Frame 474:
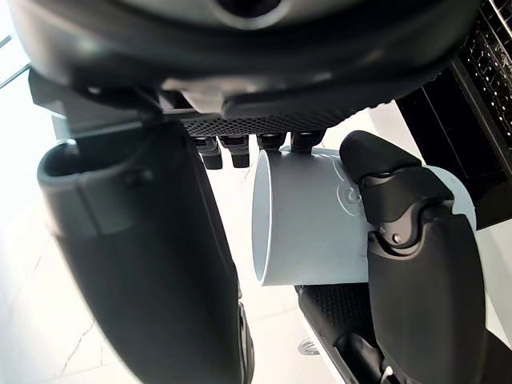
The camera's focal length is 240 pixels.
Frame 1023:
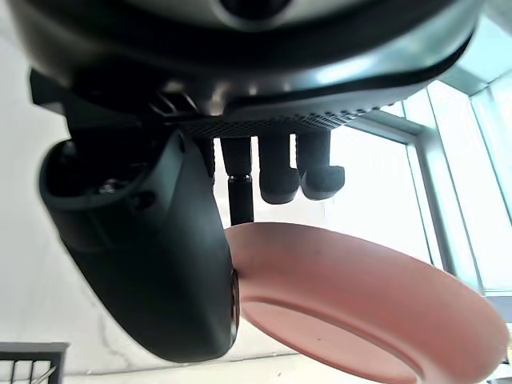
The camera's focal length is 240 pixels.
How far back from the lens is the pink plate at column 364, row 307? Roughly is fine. The camera sees the pink plate at column 364, row 307 at a depth of 84 mm.
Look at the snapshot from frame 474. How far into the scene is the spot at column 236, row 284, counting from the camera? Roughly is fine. The spot at column 236, row 284 has a depth from the camera of 77 mm.
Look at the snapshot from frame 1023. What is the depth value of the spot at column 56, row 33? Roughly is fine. The estimated depth of the spot at column 56, row 33 from the camera is 41 mm.
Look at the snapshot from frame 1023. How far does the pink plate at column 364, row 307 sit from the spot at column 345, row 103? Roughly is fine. A string stretched from the spot at column 345, row 103 to the pink plate at column 364, row 307 would measure 68 mm.
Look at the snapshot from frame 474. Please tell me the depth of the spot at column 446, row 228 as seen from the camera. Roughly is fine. Seen from the camera, the spot at column 446, row 228 lies at a depth of 75 mm.
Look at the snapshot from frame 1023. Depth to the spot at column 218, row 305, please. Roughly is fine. The scene depth at the spot at column 218, row 305 is 74 mm.
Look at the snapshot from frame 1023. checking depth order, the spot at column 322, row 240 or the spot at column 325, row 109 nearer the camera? The nearer to the camera, of the spot at column 322, row 240 and the spot at column 325, row 109, is the spot at column 325, row 109.
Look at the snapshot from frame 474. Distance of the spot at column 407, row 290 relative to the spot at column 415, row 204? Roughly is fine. A string stretched from the spot at column 415, row 204 to the spot at column 407, row 290 would measure 30 mm.
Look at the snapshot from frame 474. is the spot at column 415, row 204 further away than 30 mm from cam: yes
